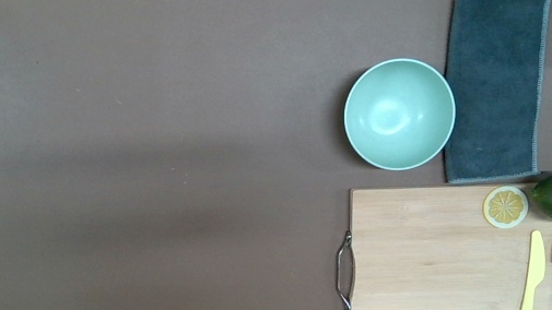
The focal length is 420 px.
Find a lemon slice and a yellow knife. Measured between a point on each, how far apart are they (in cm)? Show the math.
Lemon slice: at (506, 205), depth ≈ 56.1 cm
Yellow knife: at (538, 260), depth ≈ 57.4 cm
Offset in the image plane ≈ 9.2 cm
Depth offset = 57.4 − 56.1 = 1.3 cm
Total distance = √(offset in the image plane² + depth offset²) = √(9.2² + 1.3²) = 9.3 cm
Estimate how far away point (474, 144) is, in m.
0.56
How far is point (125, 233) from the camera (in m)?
0.59
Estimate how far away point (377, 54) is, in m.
0.54
